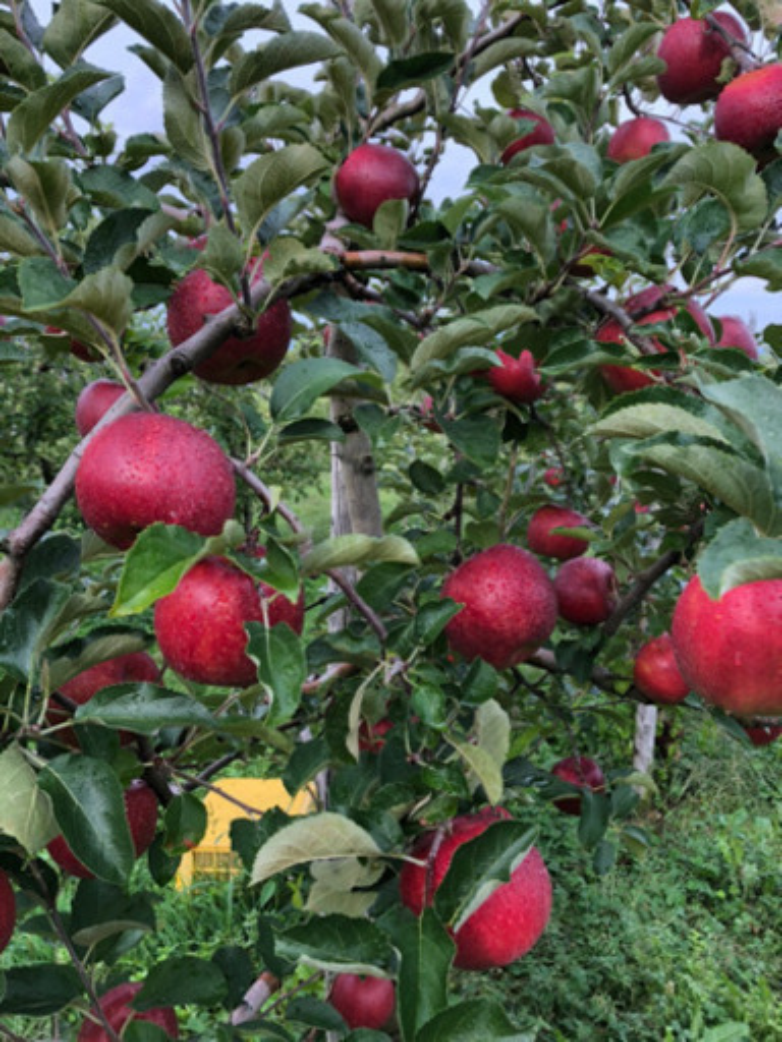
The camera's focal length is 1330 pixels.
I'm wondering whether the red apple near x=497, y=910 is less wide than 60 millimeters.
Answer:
No.
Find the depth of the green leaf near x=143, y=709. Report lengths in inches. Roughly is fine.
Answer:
27 inches.
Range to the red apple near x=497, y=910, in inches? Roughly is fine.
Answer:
31 inches.
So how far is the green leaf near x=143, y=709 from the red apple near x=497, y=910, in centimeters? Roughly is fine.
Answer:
25 centimeters.
